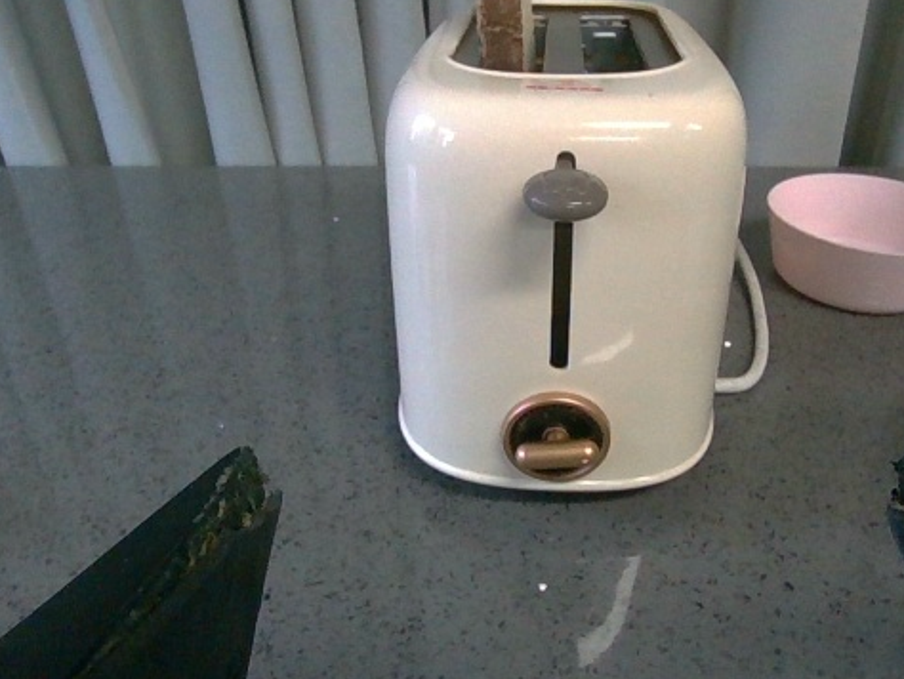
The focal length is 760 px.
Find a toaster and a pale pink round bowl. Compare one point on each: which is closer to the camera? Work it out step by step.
Toaster: at (565, 193), depth: about 20.6 cm
Pale pink round bowl: at (853, 226), depth: about 49.3 cm
Comparison: 20.6 < 49.3
Answer: toaster
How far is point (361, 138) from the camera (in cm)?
63.2
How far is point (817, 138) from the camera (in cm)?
62.8
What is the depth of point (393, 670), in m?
0.238
